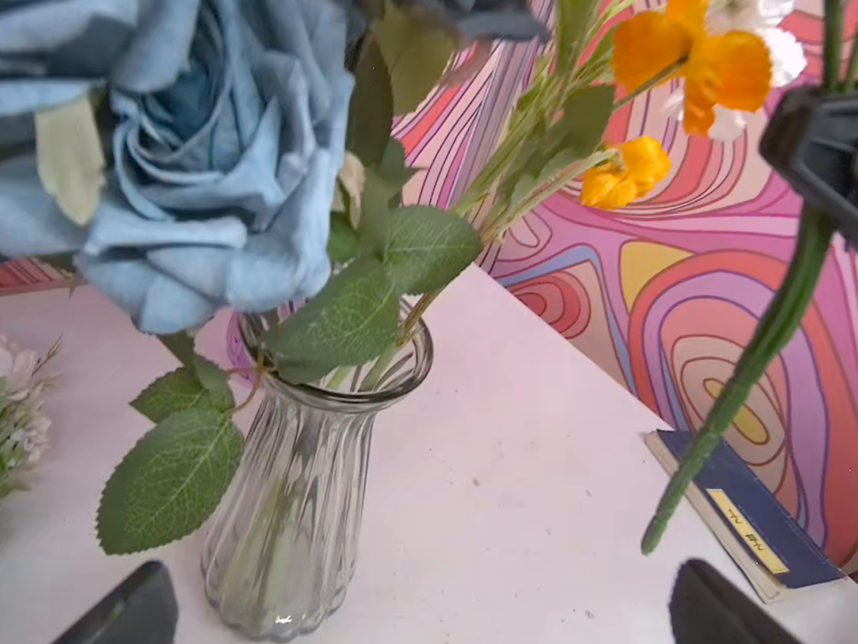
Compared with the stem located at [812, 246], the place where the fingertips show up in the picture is lower.
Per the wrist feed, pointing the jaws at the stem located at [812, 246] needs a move up.
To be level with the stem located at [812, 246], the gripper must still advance 60 mm.
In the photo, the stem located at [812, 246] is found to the right of the gripper.
